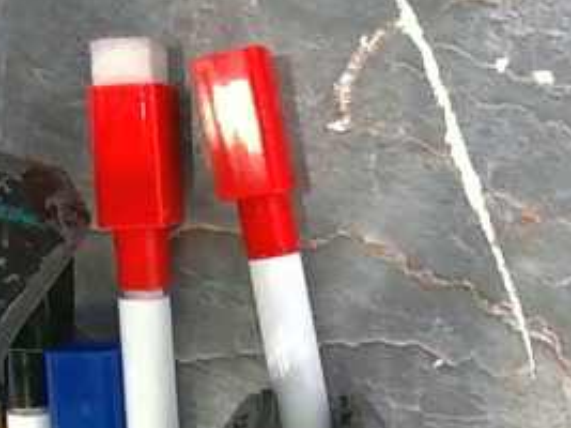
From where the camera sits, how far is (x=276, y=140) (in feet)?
0.45

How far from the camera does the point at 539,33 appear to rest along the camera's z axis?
0.14 metres

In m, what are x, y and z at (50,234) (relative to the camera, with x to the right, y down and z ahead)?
(-0.037, 0.004, 0.135)

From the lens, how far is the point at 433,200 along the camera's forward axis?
145mm

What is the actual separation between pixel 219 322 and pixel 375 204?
0.116 ft

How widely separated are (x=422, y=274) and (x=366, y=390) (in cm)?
2.3

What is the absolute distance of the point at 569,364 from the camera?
142 millimetres

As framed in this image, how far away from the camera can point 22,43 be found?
15.5 cm

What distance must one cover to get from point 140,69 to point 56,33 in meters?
0.02

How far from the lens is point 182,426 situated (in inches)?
6.04

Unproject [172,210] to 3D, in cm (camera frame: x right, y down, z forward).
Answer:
(-1.9, 0.0, 14.2)

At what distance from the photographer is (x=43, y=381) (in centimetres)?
14.7

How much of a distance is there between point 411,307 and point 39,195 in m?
0.07

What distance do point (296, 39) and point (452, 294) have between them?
51mm

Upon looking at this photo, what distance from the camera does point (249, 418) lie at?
0.409 feet

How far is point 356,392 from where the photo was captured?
0.485ft

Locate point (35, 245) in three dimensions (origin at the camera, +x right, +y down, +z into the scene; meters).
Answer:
(-0.039, 0.005, 0.131)
